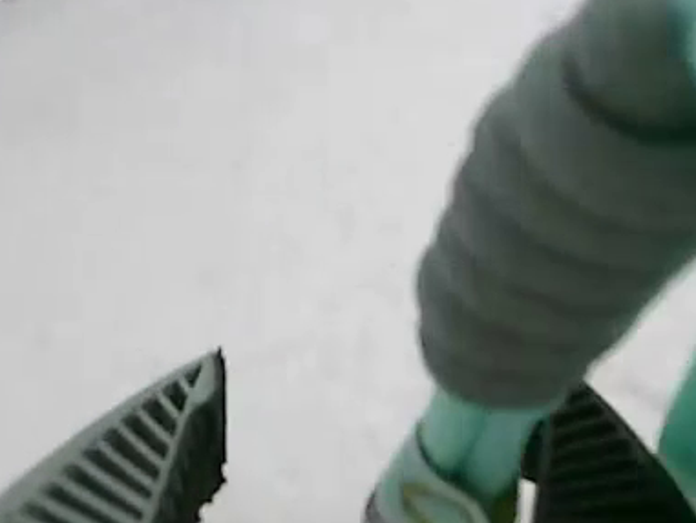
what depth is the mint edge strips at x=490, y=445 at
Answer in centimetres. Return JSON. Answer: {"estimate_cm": 10.2}
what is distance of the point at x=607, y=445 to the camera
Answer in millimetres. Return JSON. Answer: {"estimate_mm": 101}
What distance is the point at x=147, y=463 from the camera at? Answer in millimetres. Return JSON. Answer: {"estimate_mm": 99}
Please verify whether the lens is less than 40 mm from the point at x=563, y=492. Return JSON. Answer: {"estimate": false}
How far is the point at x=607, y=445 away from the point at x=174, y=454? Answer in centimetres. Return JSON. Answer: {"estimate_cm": 5.1}
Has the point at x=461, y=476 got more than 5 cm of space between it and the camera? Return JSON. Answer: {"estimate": true}
